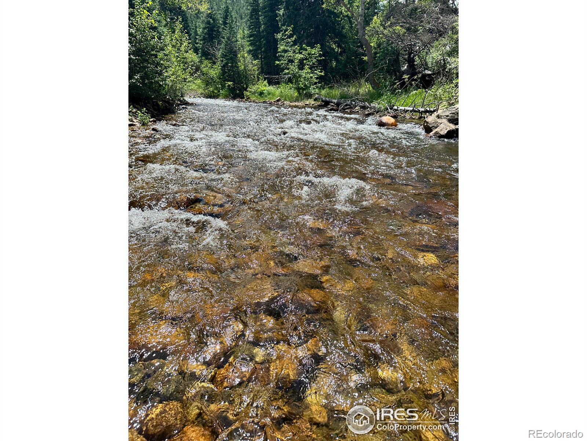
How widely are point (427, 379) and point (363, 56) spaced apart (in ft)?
68.4

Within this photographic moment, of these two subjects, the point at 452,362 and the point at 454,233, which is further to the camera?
the point at 454,233

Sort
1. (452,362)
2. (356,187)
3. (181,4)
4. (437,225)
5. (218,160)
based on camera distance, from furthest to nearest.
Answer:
(181,4) > (218,160) > (356,187) > (437,225) > (452,362)

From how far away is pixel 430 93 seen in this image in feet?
31.8

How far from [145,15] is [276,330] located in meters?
9.52

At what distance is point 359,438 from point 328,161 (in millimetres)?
3813

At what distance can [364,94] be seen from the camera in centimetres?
1288

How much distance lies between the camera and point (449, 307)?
1562mm

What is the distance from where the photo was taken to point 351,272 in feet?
6.07

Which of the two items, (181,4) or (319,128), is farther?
(181,4)

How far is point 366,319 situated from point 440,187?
8.22 ft

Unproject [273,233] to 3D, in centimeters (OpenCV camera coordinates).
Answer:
(-16, 10, 233)

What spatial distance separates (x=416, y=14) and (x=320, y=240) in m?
15.8

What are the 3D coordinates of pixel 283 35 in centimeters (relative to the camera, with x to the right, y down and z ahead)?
(-68, -1243, 1980)

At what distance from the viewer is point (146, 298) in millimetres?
1592

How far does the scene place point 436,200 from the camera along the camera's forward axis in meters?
3.00

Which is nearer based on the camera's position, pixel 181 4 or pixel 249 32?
pixel 181 4

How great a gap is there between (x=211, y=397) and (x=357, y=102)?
1226 cm

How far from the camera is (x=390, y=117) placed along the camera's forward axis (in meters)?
8.27

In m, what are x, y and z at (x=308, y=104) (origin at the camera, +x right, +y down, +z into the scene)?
(0.73, -5.53, 14.02)

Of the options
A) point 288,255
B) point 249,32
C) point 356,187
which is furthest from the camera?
point 249,32

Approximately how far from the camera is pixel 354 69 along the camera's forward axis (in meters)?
19.0

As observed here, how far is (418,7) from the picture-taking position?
14.2 m
